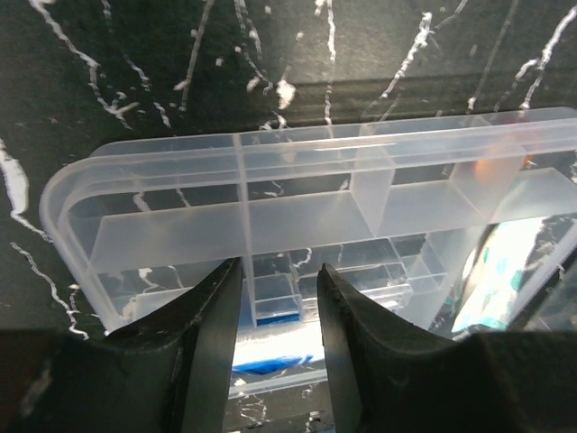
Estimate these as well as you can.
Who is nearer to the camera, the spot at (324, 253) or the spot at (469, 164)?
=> The spot at (469, 164).
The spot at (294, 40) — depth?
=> 10.2 centimetres.
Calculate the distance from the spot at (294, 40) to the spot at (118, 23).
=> 4.8 centimetres.
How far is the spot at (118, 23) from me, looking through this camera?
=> 9.2 centimetres.
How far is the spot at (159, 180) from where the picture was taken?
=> 9.8 centimetres.
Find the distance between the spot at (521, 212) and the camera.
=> 13.5 centimetres.
